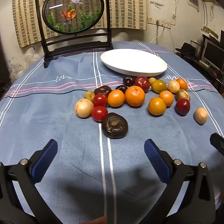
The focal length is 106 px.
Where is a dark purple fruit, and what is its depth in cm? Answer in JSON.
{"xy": [114, 125], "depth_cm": 17.4}
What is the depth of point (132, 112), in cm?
21.8
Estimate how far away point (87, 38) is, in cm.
96.8
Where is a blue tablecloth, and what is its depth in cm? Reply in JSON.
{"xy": [65, 137], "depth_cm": 18.2}
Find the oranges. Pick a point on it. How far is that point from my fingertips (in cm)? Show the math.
Where the fingertips would meet: pixel (100, 136), depth ≈ 13.1 cm
Oranges: pixel (134, 96), depth ≈ 20.8 cm
Ahead = object depth - fingertip depth = 20.8 - 13.1 = 7.7 cm
Right of the fingertips ≈ 7.1 cm
Down from the fingertips ≈ -6.2 cm
Total distance = √(ahead² + right² + down²) = √(7.7² + 7.1² + (-6.2)²) = 12.2 cm
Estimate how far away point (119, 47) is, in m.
0.519
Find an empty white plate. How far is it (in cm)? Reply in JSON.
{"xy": [133, 62], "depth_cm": 38.4}
